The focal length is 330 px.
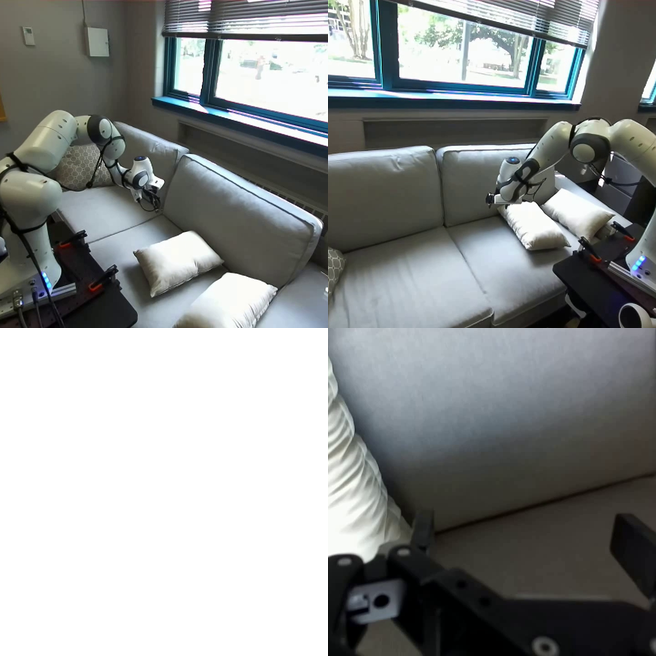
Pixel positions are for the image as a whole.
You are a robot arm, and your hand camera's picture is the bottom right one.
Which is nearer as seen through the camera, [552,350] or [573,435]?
[552,350]

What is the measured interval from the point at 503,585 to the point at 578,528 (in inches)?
4.73

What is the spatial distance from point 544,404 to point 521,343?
7.2 centimetres

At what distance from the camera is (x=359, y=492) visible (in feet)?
1.032

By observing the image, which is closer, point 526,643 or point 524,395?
point 526,643

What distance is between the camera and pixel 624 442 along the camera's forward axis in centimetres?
42.3

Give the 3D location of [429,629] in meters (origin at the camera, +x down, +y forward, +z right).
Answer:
(0.041, 0.097, -0.019)

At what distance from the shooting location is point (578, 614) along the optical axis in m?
0.093

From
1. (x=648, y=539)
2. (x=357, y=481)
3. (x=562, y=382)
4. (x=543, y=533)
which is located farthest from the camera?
(x=543, y=533)

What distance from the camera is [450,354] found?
0.329 m

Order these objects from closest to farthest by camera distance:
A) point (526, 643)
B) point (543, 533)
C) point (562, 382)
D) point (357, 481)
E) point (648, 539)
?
point (526, 643)
point (648, 539)
point (357, 481)
point (562, 382)
point (543, 533)

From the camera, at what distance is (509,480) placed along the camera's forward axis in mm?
435

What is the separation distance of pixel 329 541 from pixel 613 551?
257 mm

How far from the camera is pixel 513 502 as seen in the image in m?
0.458

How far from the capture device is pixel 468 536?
43.8cm

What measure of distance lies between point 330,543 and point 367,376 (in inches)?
6.82

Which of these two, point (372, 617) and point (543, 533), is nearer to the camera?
point (372, 617)

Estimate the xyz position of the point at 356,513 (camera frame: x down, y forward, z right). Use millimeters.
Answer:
(21, 316, -133)

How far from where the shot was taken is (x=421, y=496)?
43.0 cm

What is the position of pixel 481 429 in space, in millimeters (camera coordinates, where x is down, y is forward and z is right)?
(-72, 386, -12)

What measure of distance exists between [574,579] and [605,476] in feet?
0.517

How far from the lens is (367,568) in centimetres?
11.0

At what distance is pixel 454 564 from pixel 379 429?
0.597ft
